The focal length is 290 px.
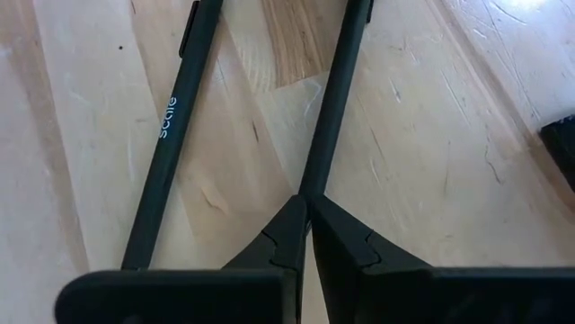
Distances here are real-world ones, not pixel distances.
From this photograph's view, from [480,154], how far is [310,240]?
8.0 centimetres

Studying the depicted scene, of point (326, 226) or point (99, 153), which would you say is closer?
point (326, 226)

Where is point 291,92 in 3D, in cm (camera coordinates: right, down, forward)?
(0.2, -3.0, 13.0)

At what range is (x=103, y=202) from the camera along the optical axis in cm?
12.2

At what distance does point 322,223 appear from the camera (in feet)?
0.277

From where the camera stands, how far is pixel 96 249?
11.8cm

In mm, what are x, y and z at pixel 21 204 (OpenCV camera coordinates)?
(-113, 19, 123)

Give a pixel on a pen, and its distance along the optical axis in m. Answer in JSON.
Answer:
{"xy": [332, 99], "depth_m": 0.122}

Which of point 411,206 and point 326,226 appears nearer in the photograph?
point 326,226

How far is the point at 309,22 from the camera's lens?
0.137 metres

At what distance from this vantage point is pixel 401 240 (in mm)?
115

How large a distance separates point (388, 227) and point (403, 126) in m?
0.043

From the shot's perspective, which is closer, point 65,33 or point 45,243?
point 45,243

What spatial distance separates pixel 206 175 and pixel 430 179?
0.094 m

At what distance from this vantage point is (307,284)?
0.371 feet

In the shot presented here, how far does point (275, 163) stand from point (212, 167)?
2.7cm

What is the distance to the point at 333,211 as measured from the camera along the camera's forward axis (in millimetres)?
89

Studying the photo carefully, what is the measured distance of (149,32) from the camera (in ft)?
0.453
